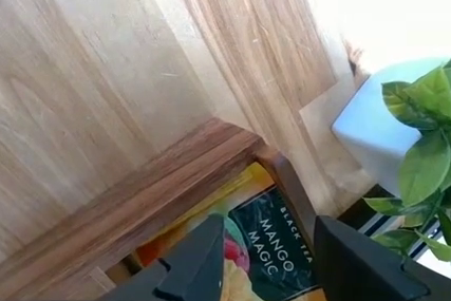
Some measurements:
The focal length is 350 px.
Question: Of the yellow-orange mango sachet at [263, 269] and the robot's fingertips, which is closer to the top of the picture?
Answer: The robot's fingertips are nearer the top of the picture than the yellow-orange mango sachet at [263, 269].

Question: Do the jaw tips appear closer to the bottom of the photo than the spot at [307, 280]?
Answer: No.

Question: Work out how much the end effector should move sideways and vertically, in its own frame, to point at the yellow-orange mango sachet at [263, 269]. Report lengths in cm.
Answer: It's 0.2 centimeters to the left and 3.3 centimeters down.

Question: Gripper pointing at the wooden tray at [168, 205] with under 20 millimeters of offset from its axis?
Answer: No.

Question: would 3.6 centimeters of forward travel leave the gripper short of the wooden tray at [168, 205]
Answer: No.

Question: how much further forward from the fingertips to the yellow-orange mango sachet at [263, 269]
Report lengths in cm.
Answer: About 2.3 centimeters, forward only.

